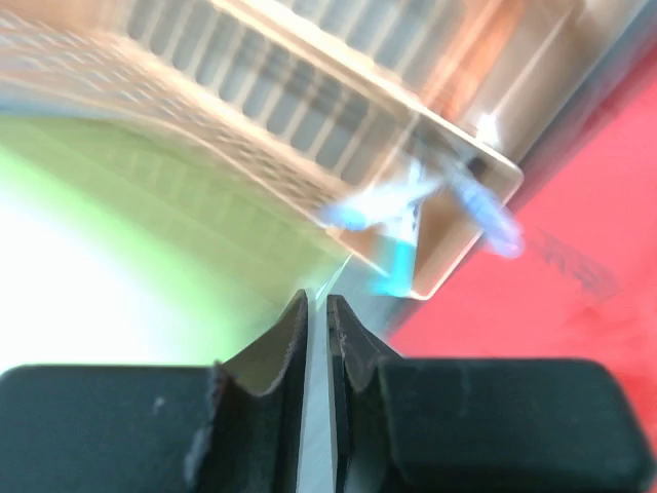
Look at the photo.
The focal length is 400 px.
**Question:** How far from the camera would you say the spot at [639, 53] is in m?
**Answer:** 0.240

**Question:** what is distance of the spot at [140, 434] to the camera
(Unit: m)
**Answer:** 0.030

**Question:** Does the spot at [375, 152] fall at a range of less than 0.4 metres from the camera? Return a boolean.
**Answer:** True

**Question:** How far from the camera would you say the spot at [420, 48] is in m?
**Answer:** 0.271

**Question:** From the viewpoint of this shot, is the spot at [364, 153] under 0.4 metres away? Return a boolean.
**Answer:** True

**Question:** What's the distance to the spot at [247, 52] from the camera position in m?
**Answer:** 0.303

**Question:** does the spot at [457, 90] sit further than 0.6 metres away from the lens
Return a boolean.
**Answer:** False

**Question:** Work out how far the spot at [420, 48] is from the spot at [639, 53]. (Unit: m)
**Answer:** 0.130

